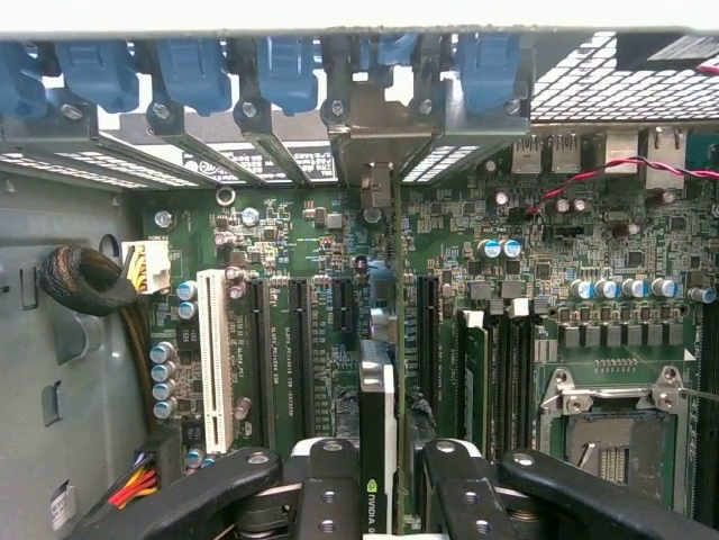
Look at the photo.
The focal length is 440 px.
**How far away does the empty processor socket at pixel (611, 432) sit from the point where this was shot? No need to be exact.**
222 mm.

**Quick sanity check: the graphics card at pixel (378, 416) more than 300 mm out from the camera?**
No.

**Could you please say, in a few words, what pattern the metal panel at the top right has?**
A grid of small openings

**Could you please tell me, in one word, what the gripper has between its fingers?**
Card

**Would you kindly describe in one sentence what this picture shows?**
A black two-fingered gripper is working inside an open computer case, with a green circuit board, expansion slots, blue latches and cables in view.

